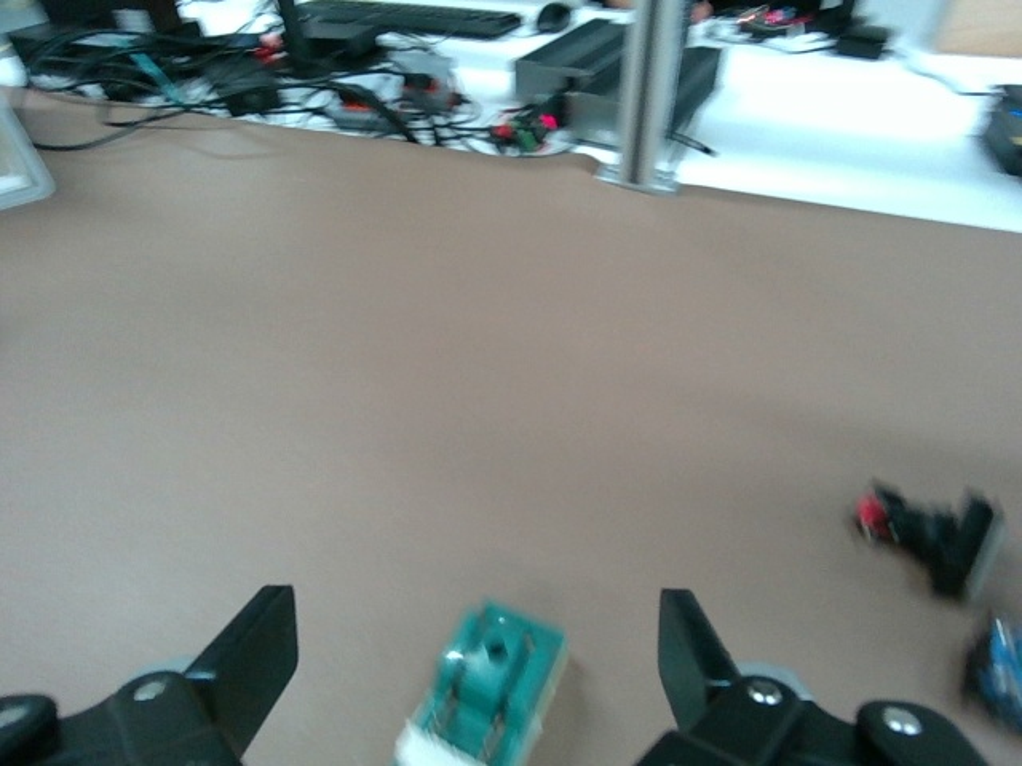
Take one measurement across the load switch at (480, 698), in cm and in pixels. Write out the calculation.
Actual span ≈ 5.0 cm
Endpoints: (433, 679), (542, 724)
Span in pixels = √((542 - 433)² + (724 - 679)²) = 118 px
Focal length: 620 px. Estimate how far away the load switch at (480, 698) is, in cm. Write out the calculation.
Depth = focal length × actual span / span in pixels = 620 × 5.0 / 118 = 26.3 cm
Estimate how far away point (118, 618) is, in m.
0.33
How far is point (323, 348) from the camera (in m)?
0.49
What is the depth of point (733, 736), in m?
0.09
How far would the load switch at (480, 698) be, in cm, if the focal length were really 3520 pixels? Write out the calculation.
Depth = focal length × actual span / span in pixels = 3520 × 5.0 / 118 = 149.2 cm
